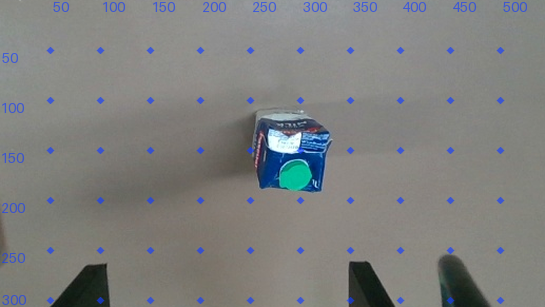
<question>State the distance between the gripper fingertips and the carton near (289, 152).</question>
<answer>About 10.1 inches.</answer>
